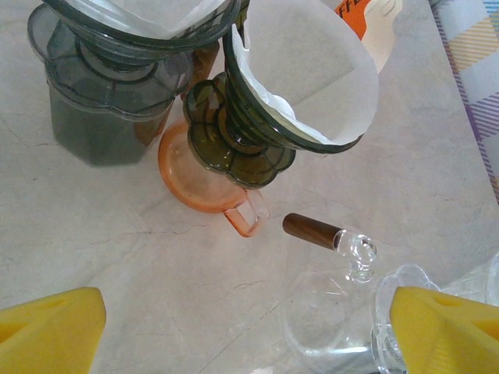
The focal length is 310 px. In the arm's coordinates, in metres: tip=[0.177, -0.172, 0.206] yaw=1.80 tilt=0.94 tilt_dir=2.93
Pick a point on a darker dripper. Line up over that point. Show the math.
Darker dripper: at (109, 74)
Where the gripper would land: (129, 304)
Gap right in the picture ≈ -0.047 m
Gap up in the picture ≈ 0.134 m
Picture right, in the arm's axes = (cos(yaw), sin(yaw)) = (cos(1.80), sin(1.80)) = (-0.227, 0.974)
Picture up, in the arm's axes = (-sin(yaw), cos(yaw)) = (-0.974, -0.227)
Move = gap right * picture right + gap up * picture up = -0.047 * (-0.227, 0.974) + 0.134 * (-0.974, -0.227) = (-0.120, -0.076) m
Target = tip + move = (0.177, -0.172) + (-0.120, -0.076) = (0.057, -0.248) m
Length of the move = sqrt((-0.120)^2 + (-0.076)^2) = 0.142 m
Lined up before moving (within 0.02 m)? 0.142 >= 0.02, so no
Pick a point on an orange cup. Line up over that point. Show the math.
Orange cup: at (195, 183)
Where the gripper would land: (129, 304)
Gap right in the picture ≈ 0.048 m
Gap up in the picture ≈ 0.113 m
Picture right, in the arm's axes = (cos(yaw), sin(yaw)) = (cos(1.80), sin(1.80)) = (-0.227, 0.974)
Picture up, in the arm's axes = (-sin(yaw), cos(yaw)) = (-0.974, -0.227)
Move = gap right * picture right + gap up * picture up = 0.048 * (-0.227, 0.974) + 0.113 * (-0.974, -0.227) = (-0.121, 0.021) m
Target = tip + move = (0.177, -0.172) + (-0.121, 0.021) = (0.056, -0.151) m
Length of the move = sqrt((-0.121)^2 + 0.021^2) = 0.123 m
Lined up before moving (within 0.02 m)? 0.123 >= 0.02, so no
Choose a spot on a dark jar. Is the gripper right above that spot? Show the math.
Dark jar: at (93, 117)
Where the gripper would land: (129, 304)
Gap right in the picture ≈ -0.051 m
Gap up in the picture ≈ 0.110 m
Picture right, in the arm's axes = (cos(yaw), sin(yaw)) = (cos(1.80), sin(1.80)) = (-0.227, 0.974)
Picture up, in the arm's axes = (-sin(yaw), cos(yaw)) = (-0.974, -0.227)
Move = gap right * picture right + gap up * picture up = -0.051 * (-0.227, 0.974) + 0.110 * (-0.974, -0.227) = (-0.096, -0.075) m
Target = tip + move = (0.177, -0.172) + (-0.096, -0.075) = (0.081, -0.247) m
Length of the move = sqrt((-0.096)^2 + (-0.075)^2) = 0.122 m
Lined up (within 0.02 m)? 0.122 >= 0.02, so no
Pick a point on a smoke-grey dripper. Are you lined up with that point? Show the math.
Smoke-grey dripper: at (117, 87)
Where the gripper would land: (129, 304)
Gap right in the picture ≈ -0.041 m
Gap up in the picture ≈ 0.127 m
Picture right, in the arm's axes = (cos(yaw), sin(yaw)) = (cos(1.80), sin(1.80)) = (-0.227, 0.974)
Picture up, in the arm's axes = (-sin(yaw), cos(yaw)) = (-0.974, -0.227)
Move = gap right * picture right + gap up * picture up = -0.041 * (-0.227, 0.974) + 0.127 * (-0.974, -0.227) = (-0.114, -0.069) m
Target = tip + move = (0.177, -0.172) + (-0.114, -0.069) = (0.063, -0.241) m
Length of the move = sqrt((-0.114)^2 + (-0.069)^2) = 0.133 m
Lined up (within 0.02 m)? 0.133 >= 0.02, so no
